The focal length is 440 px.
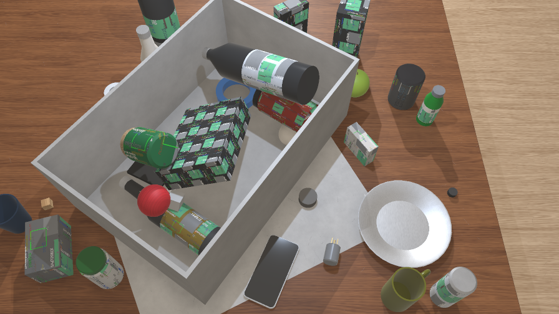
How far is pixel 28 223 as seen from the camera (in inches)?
38.01

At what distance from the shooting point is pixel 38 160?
87.3cm

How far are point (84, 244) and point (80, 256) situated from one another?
0.15 meters

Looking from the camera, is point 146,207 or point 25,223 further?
point 25,223

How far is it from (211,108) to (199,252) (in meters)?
0.34

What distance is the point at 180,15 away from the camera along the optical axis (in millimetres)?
1380

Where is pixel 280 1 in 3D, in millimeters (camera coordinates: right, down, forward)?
(3, -495, 1411)

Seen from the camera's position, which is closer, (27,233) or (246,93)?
(27,233)

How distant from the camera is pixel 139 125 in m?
1.10

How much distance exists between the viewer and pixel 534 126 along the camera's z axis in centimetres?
193.9

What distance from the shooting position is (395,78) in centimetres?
113.7

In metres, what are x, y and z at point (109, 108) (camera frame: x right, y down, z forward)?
(-0.373, -0.107, 0.973)

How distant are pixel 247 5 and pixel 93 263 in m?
0.68

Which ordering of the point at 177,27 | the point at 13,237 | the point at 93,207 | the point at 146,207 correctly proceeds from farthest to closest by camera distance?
the point at 177,27
the point at 13,237
the point at 146,207
the point at 93,207

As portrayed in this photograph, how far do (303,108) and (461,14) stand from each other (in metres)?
1.65

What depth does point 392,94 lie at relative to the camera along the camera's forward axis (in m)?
1.18

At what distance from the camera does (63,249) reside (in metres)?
0.96
